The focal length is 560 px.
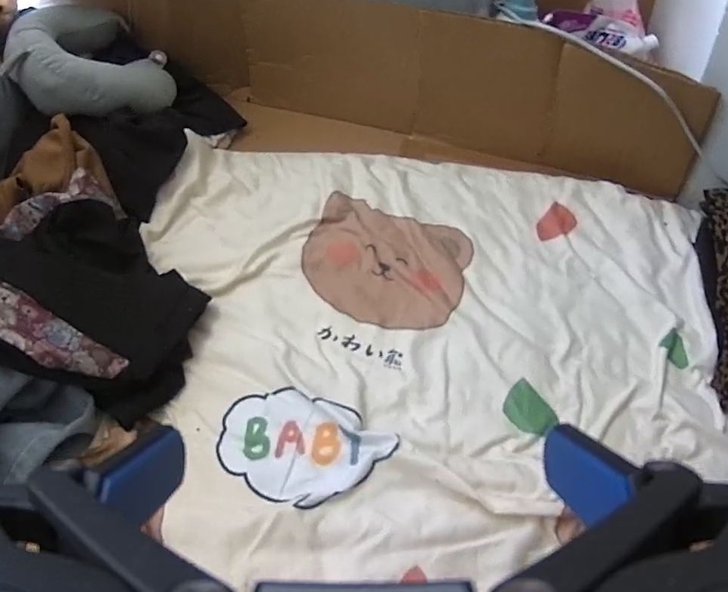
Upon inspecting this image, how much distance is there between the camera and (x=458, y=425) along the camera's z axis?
54.8cm

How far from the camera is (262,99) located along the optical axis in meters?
0.926

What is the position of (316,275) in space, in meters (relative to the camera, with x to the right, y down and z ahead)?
(-0.057, -0.024, 0.666)

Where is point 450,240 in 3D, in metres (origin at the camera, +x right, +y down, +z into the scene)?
(0.111, -0.072, 0.705)

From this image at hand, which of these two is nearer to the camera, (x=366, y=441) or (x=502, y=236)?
(x=366, y=441)

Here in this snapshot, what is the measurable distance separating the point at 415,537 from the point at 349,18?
701 millimetres

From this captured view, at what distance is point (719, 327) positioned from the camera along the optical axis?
23.24 inches

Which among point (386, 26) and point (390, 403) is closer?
point (390, 403)

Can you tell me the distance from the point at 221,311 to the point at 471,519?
0.362 m

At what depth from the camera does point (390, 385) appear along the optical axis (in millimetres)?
578

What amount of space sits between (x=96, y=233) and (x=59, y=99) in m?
0.233

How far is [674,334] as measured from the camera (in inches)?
23.87

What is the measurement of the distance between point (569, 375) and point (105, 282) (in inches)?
20.51

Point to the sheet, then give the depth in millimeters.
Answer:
(520, 311), 637 millimeters

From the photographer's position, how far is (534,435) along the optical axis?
1.770ft

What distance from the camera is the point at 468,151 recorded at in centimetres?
84.4

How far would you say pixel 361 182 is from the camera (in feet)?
2.510

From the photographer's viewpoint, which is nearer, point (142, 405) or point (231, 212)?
point (142, 405)
